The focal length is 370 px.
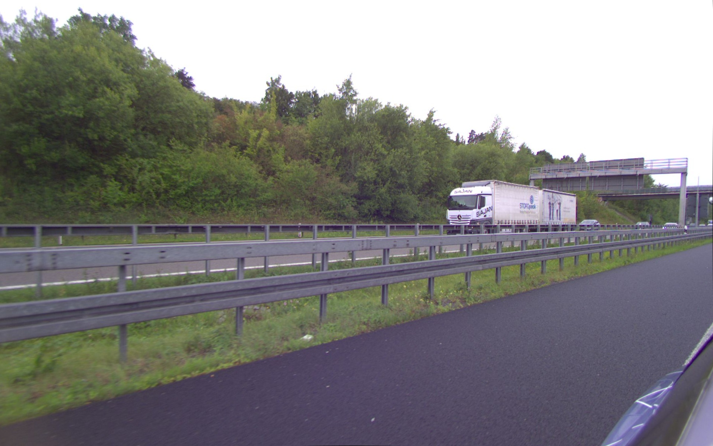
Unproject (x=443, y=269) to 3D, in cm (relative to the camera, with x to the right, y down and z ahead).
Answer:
(170, 91, 686)

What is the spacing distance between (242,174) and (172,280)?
71.9 feet

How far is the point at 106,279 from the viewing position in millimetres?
7358

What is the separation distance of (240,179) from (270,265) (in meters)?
19.6

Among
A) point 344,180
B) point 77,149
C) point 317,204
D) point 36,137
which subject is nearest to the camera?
point 36,137

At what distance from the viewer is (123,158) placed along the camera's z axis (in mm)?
22888

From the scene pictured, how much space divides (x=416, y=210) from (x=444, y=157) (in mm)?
11037

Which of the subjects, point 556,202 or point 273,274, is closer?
point 273,274

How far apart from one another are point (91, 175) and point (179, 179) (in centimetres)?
459

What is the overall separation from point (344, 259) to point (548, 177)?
48.1m

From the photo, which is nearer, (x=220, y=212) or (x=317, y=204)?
(x=220, y=212)

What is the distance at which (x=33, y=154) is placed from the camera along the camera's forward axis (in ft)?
65.0

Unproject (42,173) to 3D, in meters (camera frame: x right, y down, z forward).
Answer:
(-18.69, -2.67, 22.28)

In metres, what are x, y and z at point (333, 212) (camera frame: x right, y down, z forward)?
(-1.58, -0.50, 31.50)

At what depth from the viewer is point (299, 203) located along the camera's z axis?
3043cm

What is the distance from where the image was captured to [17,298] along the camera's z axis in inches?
221

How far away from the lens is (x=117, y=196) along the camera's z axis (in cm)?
2199

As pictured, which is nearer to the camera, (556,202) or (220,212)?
(220,212)

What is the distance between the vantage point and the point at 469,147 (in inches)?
2005

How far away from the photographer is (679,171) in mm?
39691

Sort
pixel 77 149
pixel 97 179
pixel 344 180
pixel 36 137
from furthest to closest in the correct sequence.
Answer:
1. pixel 344 180
2. pixel 77 149
3. pixel 97 179
4. pixel 36 137

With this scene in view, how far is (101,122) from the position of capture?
2212 centimetres

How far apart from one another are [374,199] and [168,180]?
17464 millimetres
